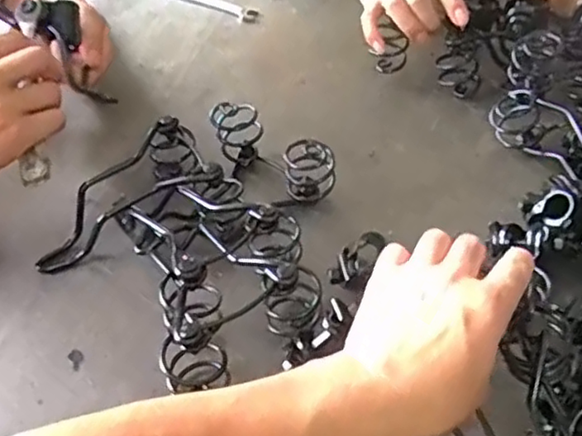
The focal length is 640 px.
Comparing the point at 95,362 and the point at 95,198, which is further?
the point at 95,198

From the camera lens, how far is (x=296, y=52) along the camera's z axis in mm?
784

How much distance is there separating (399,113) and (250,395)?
1.517 ft

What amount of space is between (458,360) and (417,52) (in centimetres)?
47.2

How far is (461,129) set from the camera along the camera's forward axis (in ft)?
2.184

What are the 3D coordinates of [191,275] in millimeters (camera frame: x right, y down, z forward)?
(-71, 41, 454)

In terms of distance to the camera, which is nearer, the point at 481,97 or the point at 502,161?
the point at 502,161

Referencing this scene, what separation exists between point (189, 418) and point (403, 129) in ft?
1.523

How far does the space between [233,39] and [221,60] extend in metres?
0.050

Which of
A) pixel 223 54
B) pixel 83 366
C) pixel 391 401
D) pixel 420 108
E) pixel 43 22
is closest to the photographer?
pixel 391 401

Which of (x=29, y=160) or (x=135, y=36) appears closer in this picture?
(x=29, y=160)

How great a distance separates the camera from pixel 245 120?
0.606 metres

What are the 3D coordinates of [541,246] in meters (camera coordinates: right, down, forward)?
(0.193, 0.022, 0.495)

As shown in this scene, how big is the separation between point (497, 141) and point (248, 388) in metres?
0.438

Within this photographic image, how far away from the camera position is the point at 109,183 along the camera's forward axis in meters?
0.607

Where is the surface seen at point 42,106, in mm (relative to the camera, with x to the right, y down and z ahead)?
(-206, -92, 528)

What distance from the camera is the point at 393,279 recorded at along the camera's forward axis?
36.8 centimetres

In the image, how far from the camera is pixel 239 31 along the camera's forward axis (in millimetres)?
821

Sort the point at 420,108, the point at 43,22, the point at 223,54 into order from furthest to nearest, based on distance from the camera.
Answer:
1. the point at 223,54
2. the point at 420,108
3. the point at 43,22

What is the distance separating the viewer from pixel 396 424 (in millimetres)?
314

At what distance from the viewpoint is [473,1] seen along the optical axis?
674 mm

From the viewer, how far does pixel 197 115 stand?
0.686 meters

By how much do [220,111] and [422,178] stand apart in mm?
205
